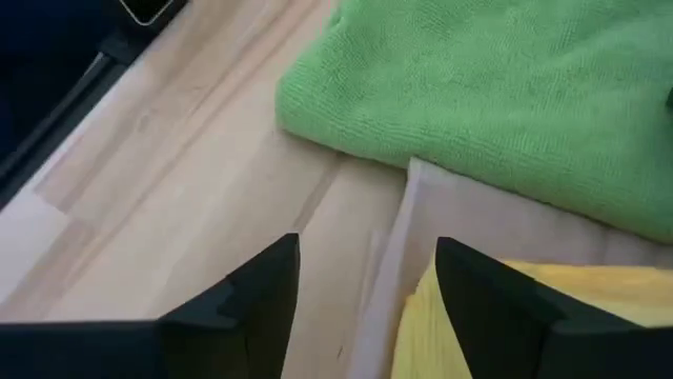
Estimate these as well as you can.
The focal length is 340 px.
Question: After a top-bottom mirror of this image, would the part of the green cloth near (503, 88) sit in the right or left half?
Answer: Right

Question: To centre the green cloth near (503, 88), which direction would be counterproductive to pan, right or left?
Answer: Left

